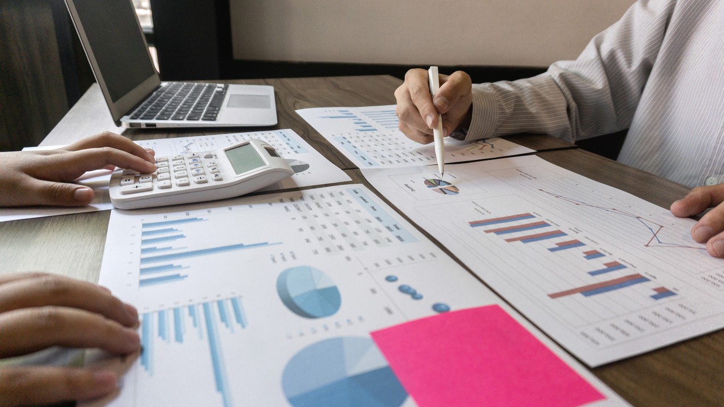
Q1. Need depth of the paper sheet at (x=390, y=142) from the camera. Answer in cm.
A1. roughly 62.5 cm

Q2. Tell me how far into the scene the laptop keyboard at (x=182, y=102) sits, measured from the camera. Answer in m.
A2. roughly 0.717 m

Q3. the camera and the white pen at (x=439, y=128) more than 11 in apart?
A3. yep

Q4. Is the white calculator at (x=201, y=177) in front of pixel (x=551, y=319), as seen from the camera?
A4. nope

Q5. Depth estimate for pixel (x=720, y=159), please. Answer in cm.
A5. roughly 64.5 cm

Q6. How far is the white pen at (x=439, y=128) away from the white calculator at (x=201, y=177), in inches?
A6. roughly 10.3 in

